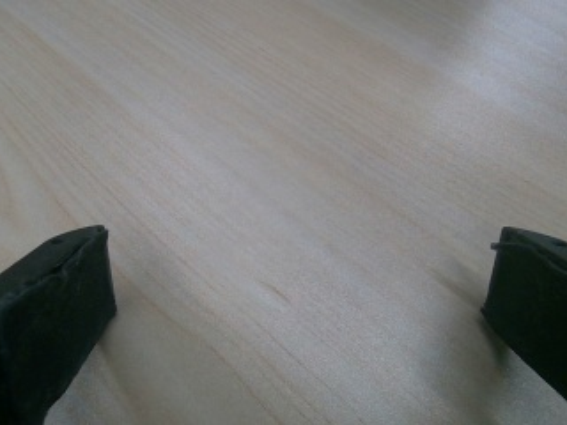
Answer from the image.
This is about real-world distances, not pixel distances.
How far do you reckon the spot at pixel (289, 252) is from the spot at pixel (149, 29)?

102 mm

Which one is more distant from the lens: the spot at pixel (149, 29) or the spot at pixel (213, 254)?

the spot at pixel (149, 29)

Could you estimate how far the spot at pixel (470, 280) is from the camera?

103 mm

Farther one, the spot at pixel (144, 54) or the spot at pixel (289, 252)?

the spot at pixel (144, 54)

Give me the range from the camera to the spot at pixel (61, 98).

124 mm

